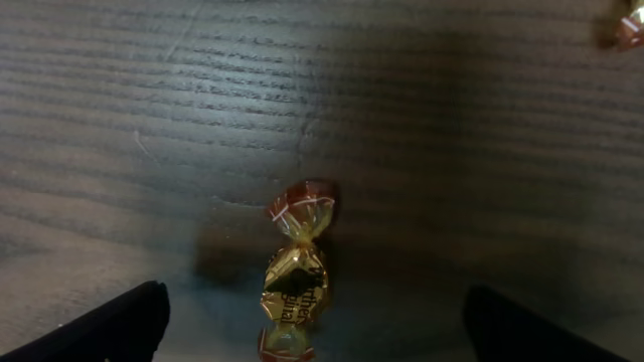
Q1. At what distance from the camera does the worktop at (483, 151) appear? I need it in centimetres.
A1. 9.3

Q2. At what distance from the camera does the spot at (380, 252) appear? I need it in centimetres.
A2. 10.2

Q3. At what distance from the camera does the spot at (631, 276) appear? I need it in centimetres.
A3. 9.9

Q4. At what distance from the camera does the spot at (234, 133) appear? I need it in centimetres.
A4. 9.6

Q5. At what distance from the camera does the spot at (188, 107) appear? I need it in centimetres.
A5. 9.5

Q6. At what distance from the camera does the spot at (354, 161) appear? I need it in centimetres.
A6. 9.6

